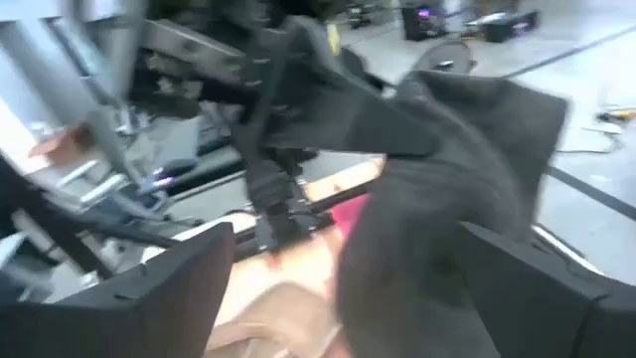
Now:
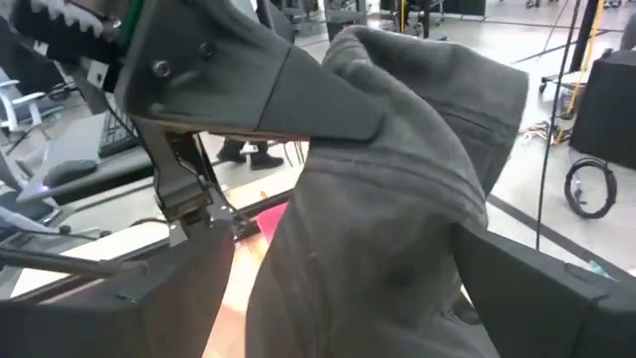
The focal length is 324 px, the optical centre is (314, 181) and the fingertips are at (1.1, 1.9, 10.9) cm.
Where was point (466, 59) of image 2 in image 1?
[509, 92]
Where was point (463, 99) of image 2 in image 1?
[506, 123]
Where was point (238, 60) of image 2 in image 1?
[328, 99]
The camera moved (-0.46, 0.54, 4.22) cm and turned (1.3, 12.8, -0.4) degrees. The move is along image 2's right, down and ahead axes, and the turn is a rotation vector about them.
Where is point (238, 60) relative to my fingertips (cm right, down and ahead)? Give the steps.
Same point in image 1: (328, 99)
Lens distortion: small
Without the rotation = (328, 99) rotated by (-1.3, -12.8, 0.4) degrees = (256, 105)
Disparity in y = 105 - 60 = 45 px
Pixels from centre = 105 - 181 = -76 px
Depth = (focal length × move down - pixels from centre × move ahead) / disparity = (324 × 0.54 - (-76) × 4.22) / 45 = (174.96 - (-320.72)) / 45 = 495.68 / 45 = 11.0 cm
Right of the camera = (x - centre x) × depth / focal length = (238 - 314) × 11.0 / 324 = -2.6 cm
Down from the camera = (y - centre y) × depth / focal length = (60 - 181) × 11.0 / 324 = -4.1 cm
Offset = (right, down, depth) - fingertips = (-2.6, -4.1, 11.0) - (1.1, 1.9, 10.9) = (-3.7, -6.0, 0.1) cm
If I closed now, would that point be between the fingertips? no
